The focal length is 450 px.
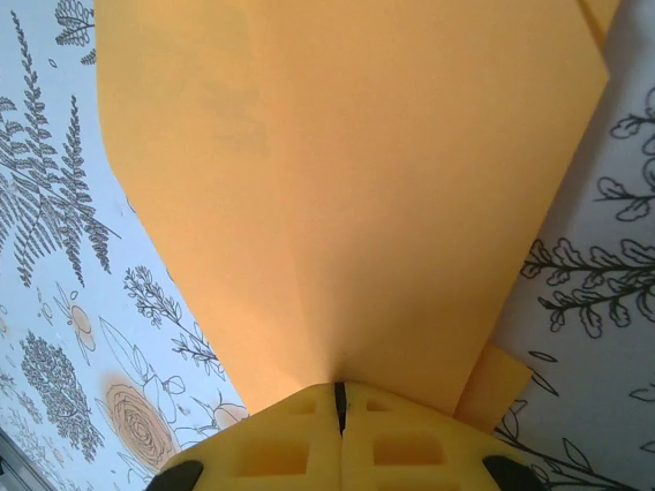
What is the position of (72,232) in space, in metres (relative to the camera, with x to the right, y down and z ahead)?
(-0.078, -0.004, 0.138)

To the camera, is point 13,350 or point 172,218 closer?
point 172,218

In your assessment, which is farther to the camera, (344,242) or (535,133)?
(344,242)

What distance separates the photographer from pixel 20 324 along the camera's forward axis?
19.2 centimetres

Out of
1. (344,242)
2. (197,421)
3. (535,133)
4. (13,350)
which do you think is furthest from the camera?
(13,350)

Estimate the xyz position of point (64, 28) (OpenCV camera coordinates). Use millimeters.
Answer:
(-62, -51, 105)

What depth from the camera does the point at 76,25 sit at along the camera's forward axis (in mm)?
102

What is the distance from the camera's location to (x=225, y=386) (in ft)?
0.392

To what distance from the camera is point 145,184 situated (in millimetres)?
107

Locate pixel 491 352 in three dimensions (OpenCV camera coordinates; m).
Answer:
(0.026, 0.017, 0.071)

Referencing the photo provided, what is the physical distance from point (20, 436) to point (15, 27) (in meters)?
0.231

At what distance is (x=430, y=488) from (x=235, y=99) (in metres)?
0.070

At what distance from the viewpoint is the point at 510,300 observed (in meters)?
0.067

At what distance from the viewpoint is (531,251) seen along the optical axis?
0.207ft

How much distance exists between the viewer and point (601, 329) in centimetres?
6.1

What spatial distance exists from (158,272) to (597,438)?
0.333 feet

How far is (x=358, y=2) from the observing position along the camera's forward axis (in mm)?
62

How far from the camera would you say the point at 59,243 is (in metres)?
0.145

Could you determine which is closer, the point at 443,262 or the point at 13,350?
the point at 443,262

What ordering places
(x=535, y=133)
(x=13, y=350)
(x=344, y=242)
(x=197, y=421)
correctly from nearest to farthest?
(x=535, y=133) → (x=344, y=242) → (x=197, y=421) → (x=13, y=350)

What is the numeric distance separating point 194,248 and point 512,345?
0.070 metres

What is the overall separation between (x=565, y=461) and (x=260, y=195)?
0.069 m

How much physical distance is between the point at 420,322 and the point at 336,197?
25mm
